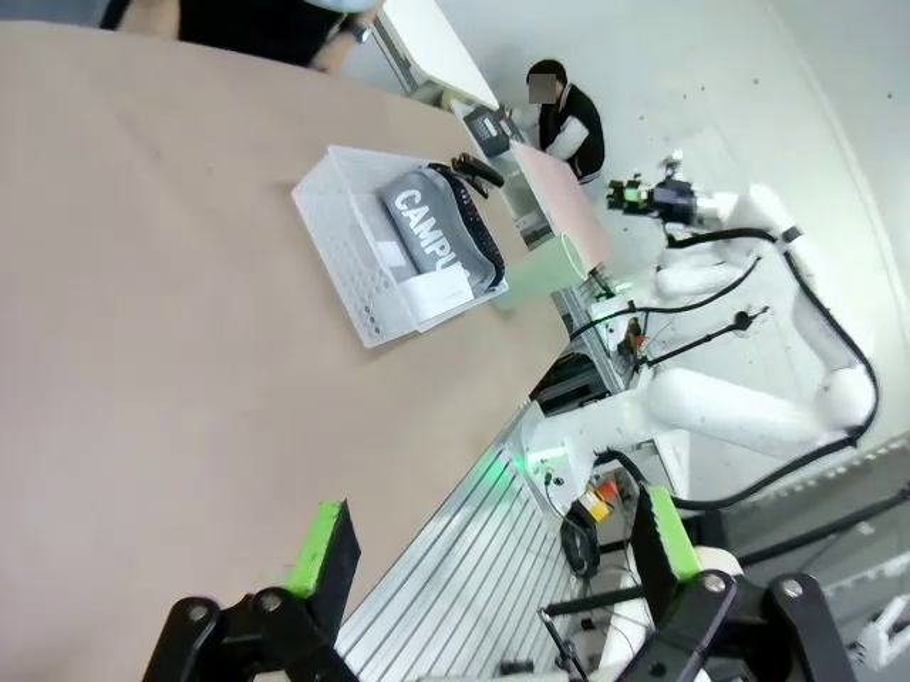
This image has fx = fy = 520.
Q: What's the minimum gripper opening that fits around the grey pouch (cm)?
A: To grasp the grey pouch, the gripper must open about 10.5 cm.
Q: Along whichever side is longest, how long is the grey pouch (cm)?
A: Taking its longest dimension, the grey pouch measures about 18.9 cm.
Q: For this image, determine the depth of the grey pouch. Report lengths in cm.
A: In this image, the depth of the grey pouch is roughly 69.7 cm.
